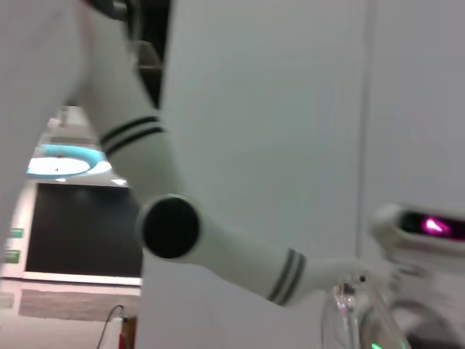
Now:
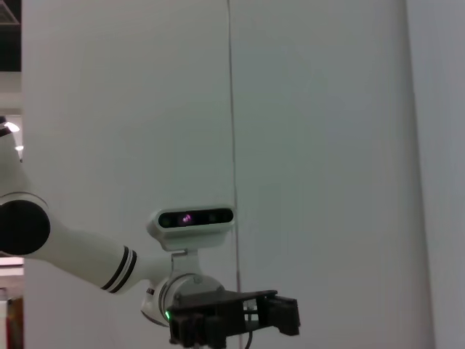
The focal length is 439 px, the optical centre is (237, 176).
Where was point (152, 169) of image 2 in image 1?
[269, 196]
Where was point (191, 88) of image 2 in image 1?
[314, 113]
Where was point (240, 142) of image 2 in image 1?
[364, 172]
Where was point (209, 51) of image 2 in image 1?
[335, 76]
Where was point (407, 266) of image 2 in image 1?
out of view
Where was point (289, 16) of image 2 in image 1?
[427, 37]
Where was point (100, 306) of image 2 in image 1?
[209, 334]
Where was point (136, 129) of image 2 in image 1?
[255, 154]
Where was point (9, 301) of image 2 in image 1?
[124, 319]
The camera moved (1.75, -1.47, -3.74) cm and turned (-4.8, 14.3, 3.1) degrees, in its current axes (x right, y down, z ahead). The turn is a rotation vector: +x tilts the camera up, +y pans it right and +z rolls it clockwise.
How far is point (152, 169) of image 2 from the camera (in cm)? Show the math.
In image 1: (269, 196)
Lens distortion: small
Without the rotation = (269, 196) rotated by (4.8, -14.3, -3.1) degrees = (159, 160)
Disparity in y = 160 - 169 = -9 px, too small to triangulate
Estimated depth ≈ 77.8 cm
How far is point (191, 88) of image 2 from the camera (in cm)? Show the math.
In image 1: (314, 113)
Lens distortion: small
Without the rotation = (314, 113) rotated by (4.8, -14.3, -3.1) degrees = (199, 75)
Disparity in y = 75 - 88 = -13 px
Pixels from centre = 75 - 176 = -101 px
Depth = (focal length · move down - pixels from centre · move ahead) / disparity = (439 · (-1.47) - (-101) · (-3.74)) / (-13) = (-645.33 - 377.74) / (-13) = -1023.07 / (-13) = 78.7 cm
